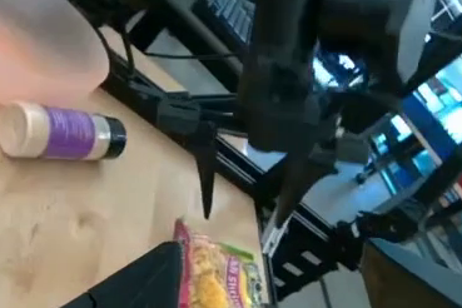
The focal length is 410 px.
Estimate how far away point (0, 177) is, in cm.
32.5
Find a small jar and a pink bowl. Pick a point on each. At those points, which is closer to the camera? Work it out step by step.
Small jar: pixel (54, 133), depth ≈ 34.1 cm
Pink bowl: pixel (6, 34), depth ≈ 42.1 cm
Comparison: 34.1 < 42.1
Closer to the camera: small jar
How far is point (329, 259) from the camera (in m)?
0.752
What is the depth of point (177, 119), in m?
0.315
